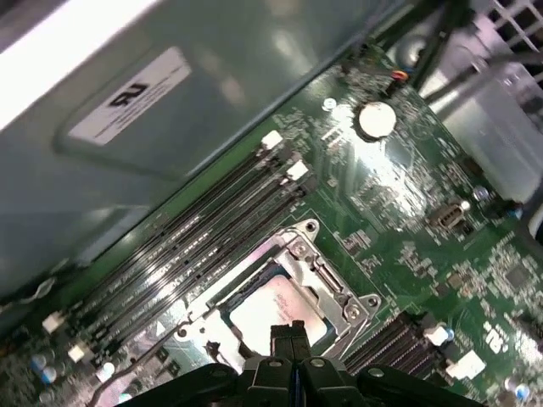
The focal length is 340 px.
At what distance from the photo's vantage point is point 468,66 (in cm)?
20.8

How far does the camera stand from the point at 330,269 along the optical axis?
18.6 cm

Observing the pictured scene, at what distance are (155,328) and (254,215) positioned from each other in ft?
0.279

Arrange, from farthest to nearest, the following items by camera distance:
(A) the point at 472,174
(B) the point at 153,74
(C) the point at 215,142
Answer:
(A) the point at 472,174, (C) the point at 215,142, (B) the point at 153,74

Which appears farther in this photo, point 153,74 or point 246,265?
point 246,265

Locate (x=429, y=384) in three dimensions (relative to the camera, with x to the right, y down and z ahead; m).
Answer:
(0.047, 0.052, 0.098)

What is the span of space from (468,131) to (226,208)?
15.5 cm

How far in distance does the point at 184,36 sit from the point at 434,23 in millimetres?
194

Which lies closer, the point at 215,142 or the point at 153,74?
the point at 153,74

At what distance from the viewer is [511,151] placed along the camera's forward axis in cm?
20.6

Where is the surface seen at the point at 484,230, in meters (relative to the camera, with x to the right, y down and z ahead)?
(0.124, 0.013, 0.193)

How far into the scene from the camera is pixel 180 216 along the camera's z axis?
187 mm

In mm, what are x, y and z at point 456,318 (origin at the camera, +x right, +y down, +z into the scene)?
(108, 65, 193)

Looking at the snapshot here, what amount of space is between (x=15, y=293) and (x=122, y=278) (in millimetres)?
48

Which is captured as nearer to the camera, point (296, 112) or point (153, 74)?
point (153, 74)

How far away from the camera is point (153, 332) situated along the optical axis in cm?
18.9

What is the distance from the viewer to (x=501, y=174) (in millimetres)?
206

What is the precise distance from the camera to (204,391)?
9.0 centimetres

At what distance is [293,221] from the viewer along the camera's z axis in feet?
0.623

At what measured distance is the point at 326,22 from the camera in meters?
0.132

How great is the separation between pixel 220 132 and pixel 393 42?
129mm

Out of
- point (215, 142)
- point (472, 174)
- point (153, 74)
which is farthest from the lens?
point (472, 174)
